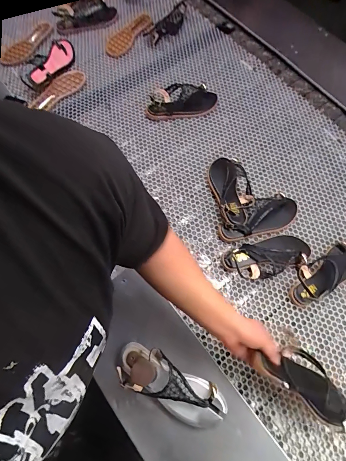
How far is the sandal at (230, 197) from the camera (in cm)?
82.3
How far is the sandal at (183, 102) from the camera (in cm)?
97.1
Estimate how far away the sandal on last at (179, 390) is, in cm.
59.3
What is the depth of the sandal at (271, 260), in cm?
75.8
